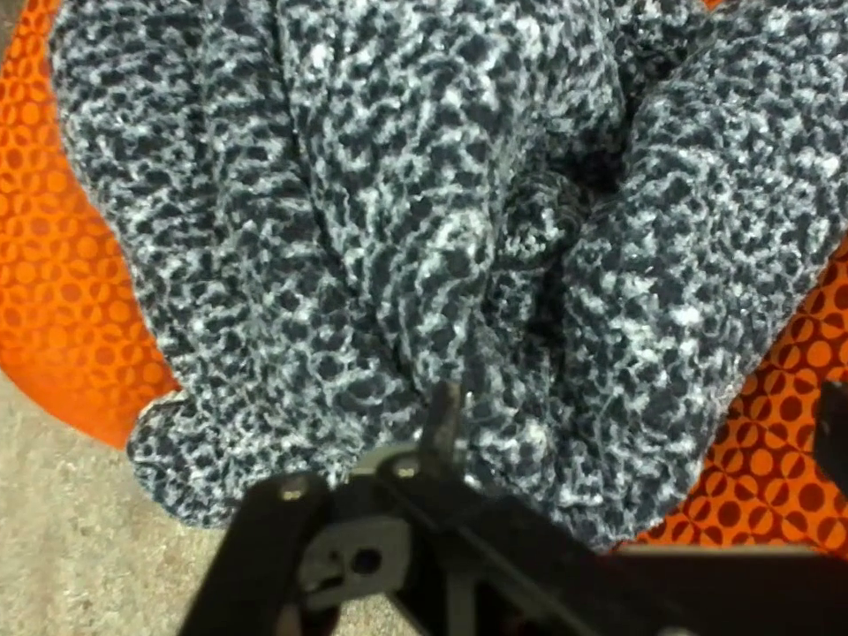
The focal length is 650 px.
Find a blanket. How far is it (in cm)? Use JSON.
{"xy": [370, 241], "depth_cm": 23.9}
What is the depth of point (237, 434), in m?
0.34
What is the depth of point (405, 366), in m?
0.24
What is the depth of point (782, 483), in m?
0.31
